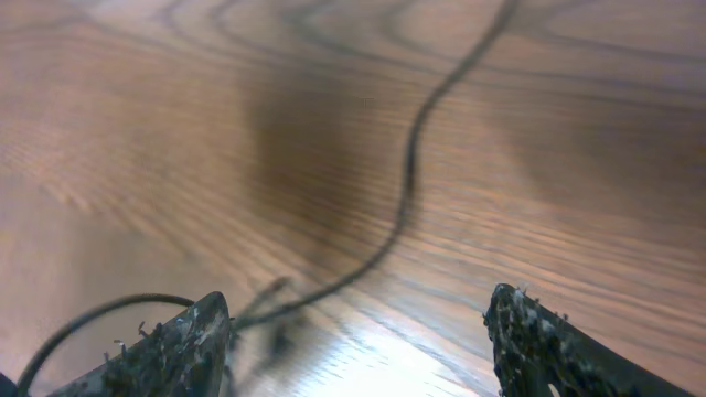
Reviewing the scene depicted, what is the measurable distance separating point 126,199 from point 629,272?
44.9 centimetres

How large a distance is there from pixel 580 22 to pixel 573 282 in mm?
166

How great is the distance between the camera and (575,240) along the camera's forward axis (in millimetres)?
209

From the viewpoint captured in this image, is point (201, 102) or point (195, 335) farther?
point (201, 102)

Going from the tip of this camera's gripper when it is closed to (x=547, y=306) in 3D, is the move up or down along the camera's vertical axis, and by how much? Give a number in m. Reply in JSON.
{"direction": "down", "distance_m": 0.030}

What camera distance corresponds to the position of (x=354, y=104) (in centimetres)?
29.0

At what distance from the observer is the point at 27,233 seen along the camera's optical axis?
0.468m

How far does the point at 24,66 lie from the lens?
1.830ft

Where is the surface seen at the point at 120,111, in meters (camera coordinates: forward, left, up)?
(0.427, 0.275, 0.102)

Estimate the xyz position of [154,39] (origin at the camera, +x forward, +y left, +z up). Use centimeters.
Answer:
(42.4, 23.3, 18.8)

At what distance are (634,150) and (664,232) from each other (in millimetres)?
48

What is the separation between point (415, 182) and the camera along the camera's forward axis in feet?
0.843

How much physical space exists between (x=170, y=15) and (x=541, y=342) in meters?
0.492

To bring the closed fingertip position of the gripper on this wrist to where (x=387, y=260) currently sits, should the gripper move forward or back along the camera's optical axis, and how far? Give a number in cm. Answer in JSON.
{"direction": "forward", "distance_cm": 16.0}

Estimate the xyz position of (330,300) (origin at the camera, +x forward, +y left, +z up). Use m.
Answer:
(0.269, 0.015, -0.078)

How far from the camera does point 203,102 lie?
36.7 cm

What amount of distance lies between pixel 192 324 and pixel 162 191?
33.1 cm

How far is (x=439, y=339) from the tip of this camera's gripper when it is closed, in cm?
15.9

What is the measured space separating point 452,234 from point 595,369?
0.603ft

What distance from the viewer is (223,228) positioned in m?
0.325

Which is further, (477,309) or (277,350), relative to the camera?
(277,350)

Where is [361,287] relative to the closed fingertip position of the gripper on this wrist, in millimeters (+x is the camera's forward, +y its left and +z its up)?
(166, -9, -31)

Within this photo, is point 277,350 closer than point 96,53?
Yes

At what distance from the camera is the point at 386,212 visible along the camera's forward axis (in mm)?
262

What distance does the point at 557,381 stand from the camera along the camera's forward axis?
0.071 meters

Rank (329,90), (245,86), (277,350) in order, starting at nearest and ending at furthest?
(277,350), (329,90), (245,86)

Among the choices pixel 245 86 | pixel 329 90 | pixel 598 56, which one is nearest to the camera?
pixel 598 56
